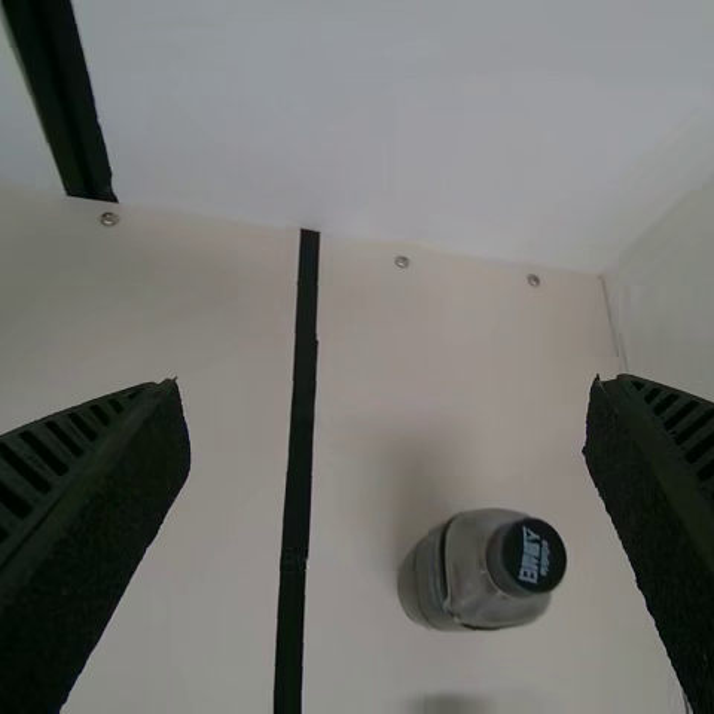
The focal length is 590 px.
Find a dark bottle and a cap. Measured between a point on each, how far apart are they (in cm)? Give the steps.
Dark bottle: at (485, 571), depth ≈ 31.6 cm
Cap: at (525, 549), depth ≈ 30.3 cm
Difference across the image ≈ 2.6 cm
Depth difference = 31.6 − 30.3 = 1.3 cm
Distance = √(difference across the image² + depth difference²) = √(2.6² + 1.3²) = 2.9 cm
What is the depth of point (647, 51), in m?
0.395
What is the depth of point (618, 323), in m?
0.604
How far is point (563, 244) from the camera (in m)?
0.587
